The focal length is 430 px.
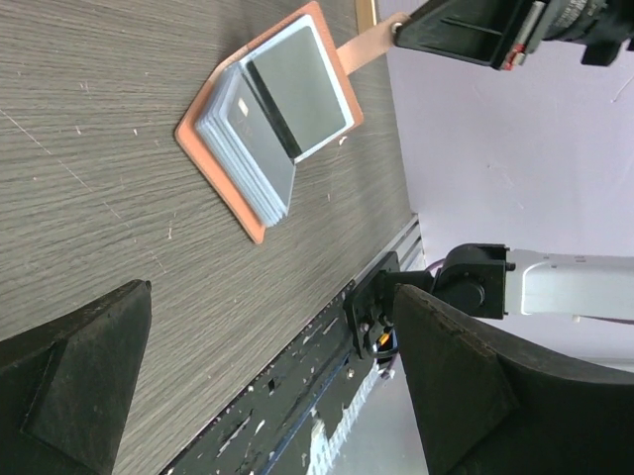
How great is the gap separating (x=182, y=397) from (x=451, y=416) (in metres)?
0.172

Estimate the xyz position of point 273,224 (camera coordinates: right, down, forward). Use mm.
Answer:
(-32, -10, 313)

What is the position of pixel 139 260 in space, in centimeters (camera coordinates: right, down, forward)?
(-9.1, 1.2, 21.2)

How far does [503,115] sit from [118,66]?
0.646 meters

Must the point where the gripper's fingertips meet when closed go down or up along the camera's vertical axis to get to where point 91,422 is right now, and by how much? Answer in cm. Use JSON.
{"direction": "down", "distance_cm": 2.6}

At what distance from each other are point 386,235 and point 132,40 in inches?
17.88

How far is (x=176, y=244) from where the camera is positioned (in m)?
0.238

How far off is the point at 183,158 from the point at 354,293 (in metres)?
0.271

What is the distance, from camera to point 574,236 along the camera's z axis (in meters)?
0.721

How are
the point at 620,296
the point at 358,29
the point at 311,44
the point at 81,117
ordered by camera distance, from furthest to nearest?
the point at 358,29 > the point at 620,296 > the point at 311,44 > the point at 81,117

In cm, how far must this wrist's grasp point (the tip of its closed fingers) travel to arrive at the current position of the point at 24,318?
10.0

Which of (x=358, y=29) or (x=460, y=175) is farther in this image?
(x=460, y=175)

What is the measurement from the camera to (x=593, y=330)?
29.90 inches

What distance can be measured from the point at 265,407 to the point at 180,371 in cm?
9.5

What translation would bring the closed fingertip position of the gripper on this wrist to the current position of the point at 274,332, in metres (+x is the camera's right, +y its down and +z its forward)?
(-0.016, 0.053, 0.175)

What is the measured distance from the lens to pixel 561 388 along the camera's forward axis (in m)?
0.065

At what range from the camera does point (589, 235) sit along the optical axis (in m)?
0.713

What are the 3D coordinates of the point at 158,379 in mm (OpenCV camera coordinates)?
(-83, 74, 216)

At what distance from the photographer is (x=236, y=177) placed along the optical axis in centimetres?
27.8

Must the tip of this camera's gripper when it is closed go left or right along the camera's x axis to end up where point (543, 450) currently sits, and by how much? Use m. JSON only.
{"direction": "right", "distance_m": 0.051}

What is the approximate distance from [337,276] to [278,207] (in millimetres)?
158

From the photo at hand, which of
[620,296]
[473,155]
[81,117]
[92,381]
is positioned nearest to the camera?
[92,381]

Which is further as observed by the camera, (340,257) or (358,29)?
(358,29)

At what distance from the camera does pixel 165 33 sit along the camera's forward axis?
24.5 cm

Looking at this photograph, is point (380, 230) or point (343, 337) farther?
point (380, 230)

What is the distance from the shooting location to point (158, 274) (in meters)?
0.222

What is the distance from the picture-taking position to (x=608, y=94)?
65.4cm
